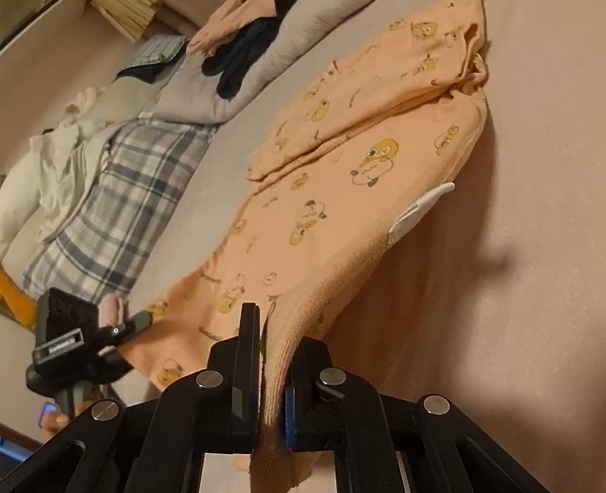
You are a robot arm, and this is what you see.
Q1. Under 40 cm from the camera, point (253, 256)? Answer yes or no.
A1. yes

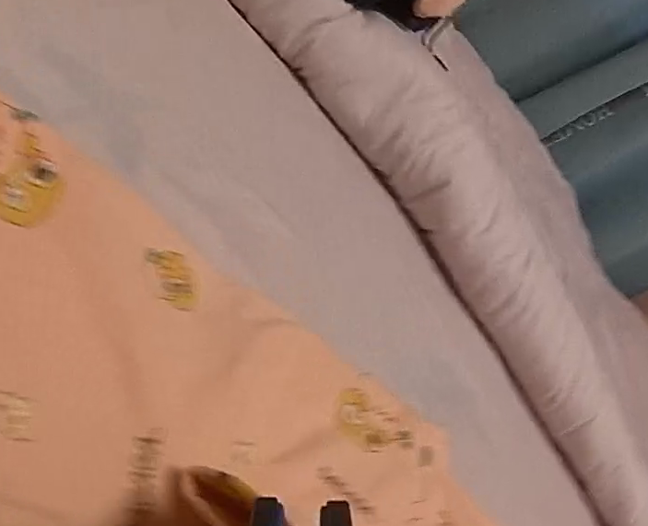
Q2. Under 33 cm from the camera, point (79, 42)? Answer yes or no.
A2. yes

